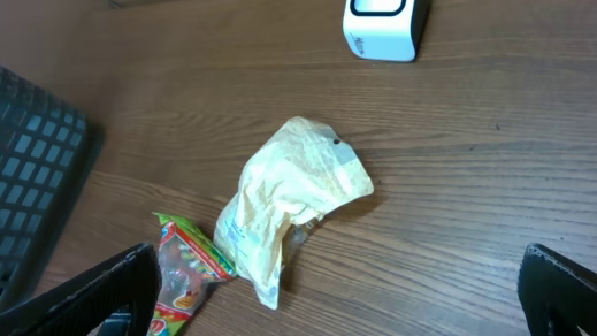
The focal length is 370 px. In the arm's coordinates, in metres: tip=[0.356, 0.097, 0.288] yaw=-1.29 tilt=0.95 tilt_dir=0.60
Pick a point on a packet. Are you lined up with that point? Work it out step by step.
Packet: pixel (303, 175)
Where the gripper would land if it went straight down: (466, 295)
Gap right in the picture ≈ -0.146 m
Gap up in the picture ≈ 0.116 m
Picture right, in the arm's axes = (cos(yaw), sin(yaw)) = (cos(-1.29), sin(-1.29)) = (0.277, -0.961)
Picture up, in the arm's axes = (-sin(yaw), cos(yaw)) = (0.961, 0.277)
Move = gap right × picture right + gap up × picture up = -0.146 × (0.277, -0.961) + 0.116 × (0.961, 0.277) = (0.071, 0.172) m
Target = tip + move = (0.356, 0.097) + (0.071, 0.172) = (0.427, 0.269) m
Distance to move = √(0.071² + 0.172²) = 0.186 m
Lined up (within 0.02 m)? 0.186 ≥ 0.02, so no
